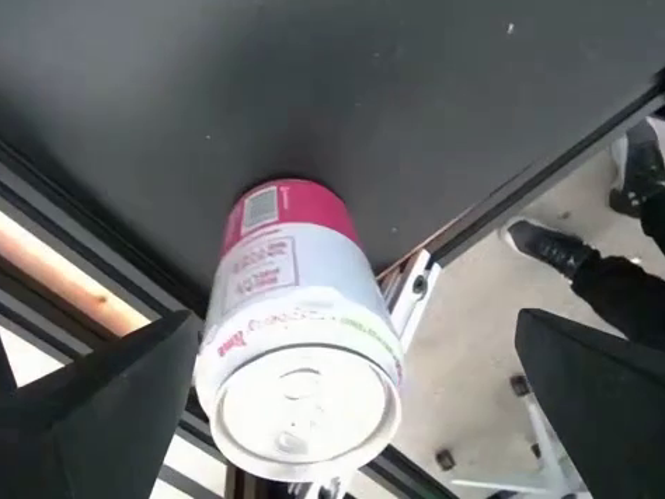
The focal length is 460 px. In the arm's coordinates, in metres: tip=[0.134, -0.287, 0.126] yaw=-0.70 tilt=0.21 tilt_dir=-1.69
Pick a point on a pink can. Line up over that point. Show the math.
Pink can: pixel (288, 338)
Where the gripper would land: (302, 152)
Gap right in the image: about -0.016 m
Gap up in the image: about -0.016 m
Image right, in the arm's axes = (cos(yaw), sin(yaw)) = (cos(-0.70), sin(-0.70)) = (0.765, -0.644)
Image up, in the arm's axes = (-sin(yaw), cos(yaw)) = (0.644, 0.765)
Move = gap right * image right + gap up * image up = -0.016 * (0.765, -0.644) + (-0.016) * (0.644, 0.765) = (-0.023, -0.002) m
New position = tip + move = (0.134, -0.287) + (-0.023, -0.002) = (0.111, -0.289) m
Distance to move = sqrt((-0.023)^2 + (-0.002)^2) = 0.023 m
Lined up already (within 0.02 m)? 0.023 >= 0.02, so no
